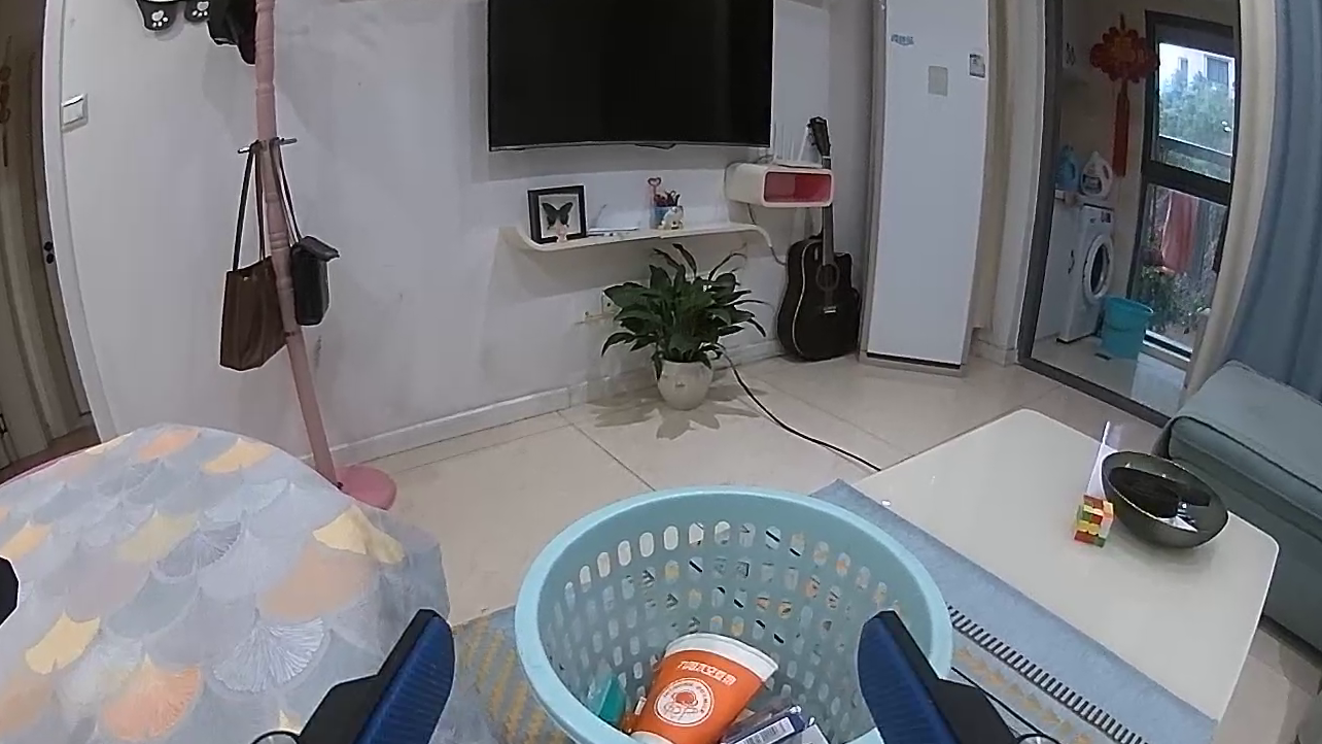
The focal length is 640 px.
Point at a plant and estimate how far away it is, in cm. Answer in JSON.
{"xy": [683, 312], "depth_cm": 196.7}
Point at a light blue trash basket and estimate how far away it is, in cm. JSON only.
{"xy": [779, 573], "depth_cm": 49.5}
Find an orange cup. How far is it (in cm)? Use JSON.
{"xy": [705, 679], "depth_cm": 46.3}
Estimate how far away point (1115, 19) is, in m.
2.451
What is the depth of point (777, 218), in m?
2.369
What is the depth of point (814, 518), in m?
0.467
